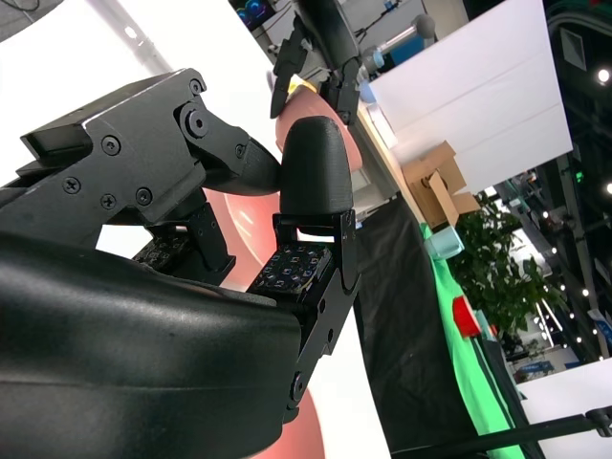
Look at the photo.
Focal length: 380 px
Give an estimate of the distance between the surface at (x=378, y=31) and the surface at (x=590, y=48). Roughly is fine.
Roughly 1.7 meters.
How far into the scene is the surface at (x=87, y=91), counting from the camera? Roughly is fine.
Roughly 0.3 meters.
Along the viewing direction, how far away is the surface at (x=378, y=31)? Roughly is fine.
Roughly 3.1 meters.
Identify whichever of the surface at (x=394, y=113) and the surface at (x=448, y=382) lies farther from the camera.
The surface at (x=394, y=113).
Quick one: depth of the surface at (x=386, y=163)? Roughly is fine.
Roughly 1.7 meters.
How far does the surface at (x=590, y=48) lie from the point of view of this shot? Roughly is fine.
Roughly 3.0 meters.
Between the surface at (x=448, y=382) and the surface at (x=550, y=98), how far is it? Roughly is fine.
Roughly 1.8 meters.
